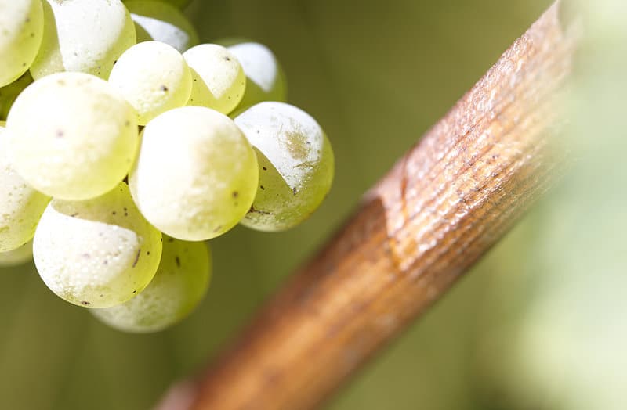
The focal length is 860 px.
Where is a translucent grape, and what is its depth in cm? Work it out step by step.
Pixel: (194, 174)
Opposite edges: (190, 106), (197, 239)
Size in the image = √((197 − 190)² + (239 − 106)²) = 133 px
True size ≈ 1.4 cm
Depth = focal length × true size ÷ size in the image = 860 × 1.4 ÷ 133 = 9.1 cm
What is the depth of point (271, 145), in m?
0.10
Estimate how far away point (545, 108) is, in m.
0.09
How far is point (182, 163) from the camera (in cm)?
8.8
